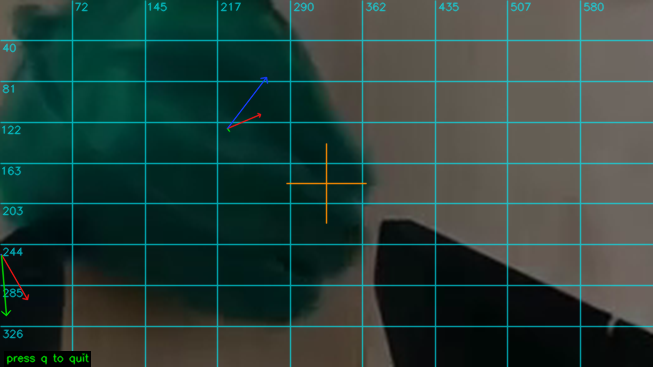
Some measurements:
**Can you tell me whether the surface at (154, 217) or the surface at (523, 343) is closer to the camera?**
The surface at (523, 343)

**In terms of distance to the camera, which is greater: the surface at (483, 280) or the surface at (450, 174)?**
The surface at (450, 174)

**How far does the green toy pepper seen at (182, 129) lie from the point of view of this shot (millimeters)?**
99 millimetres

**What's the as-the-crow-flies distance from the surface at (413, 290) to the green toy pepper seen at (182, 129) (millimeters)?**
33 millimetres

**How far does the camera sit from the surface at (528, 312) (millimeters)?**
84 millimetres

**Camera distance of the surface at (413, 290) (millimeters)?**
100 millimetres

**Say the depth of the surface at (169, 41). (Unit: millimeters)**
98 millimetres

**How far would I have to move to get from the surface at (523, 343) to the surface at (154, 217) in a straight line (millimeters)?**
47 millimetres

